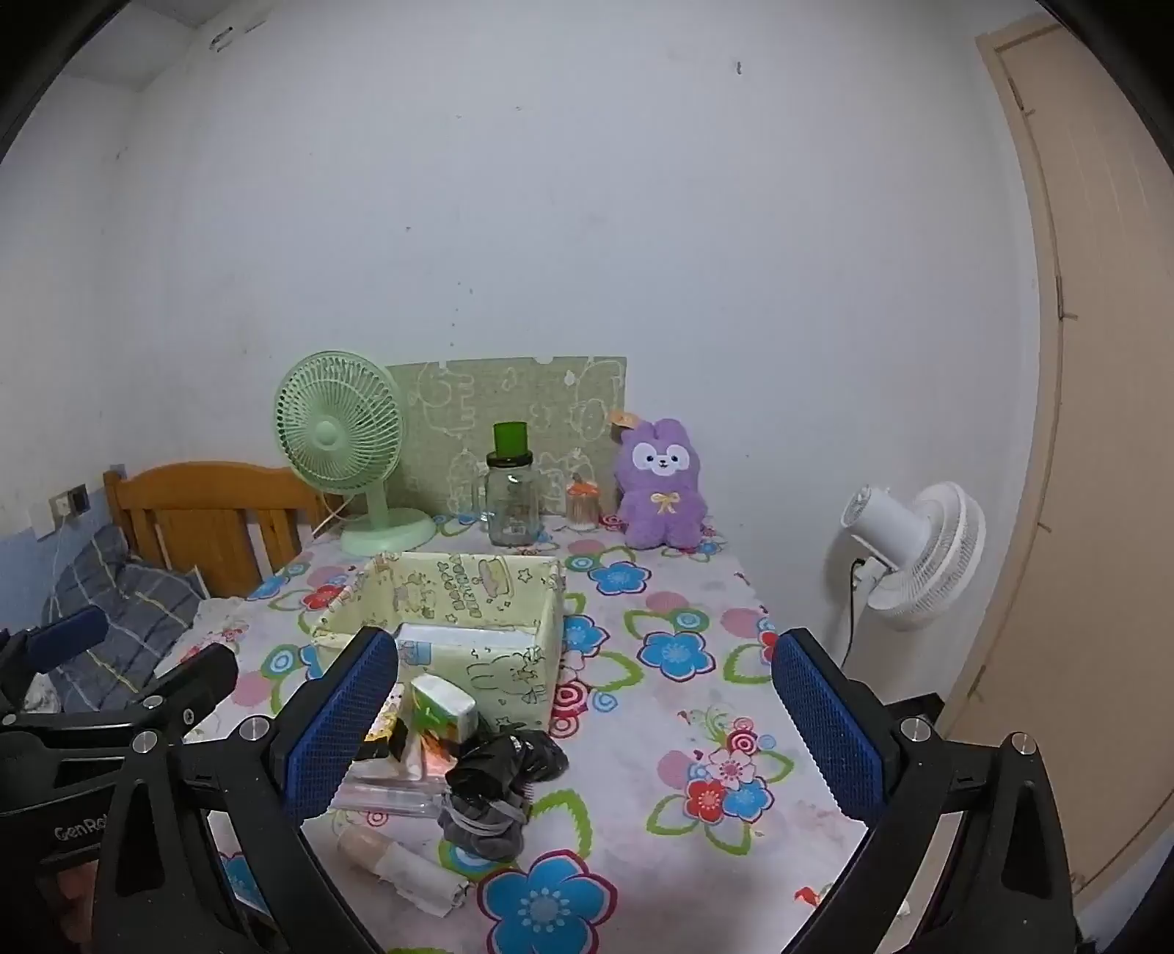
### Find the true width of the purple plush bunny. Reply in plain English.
Around 12.4 cm, I'd say.

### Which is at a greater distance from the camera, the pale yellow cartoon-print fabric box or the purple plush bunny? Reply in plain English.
I'd go with the purple plush bunny.

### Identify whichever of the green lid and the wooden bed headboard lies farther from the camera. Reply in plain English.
My answer is the wooden bed headboard.

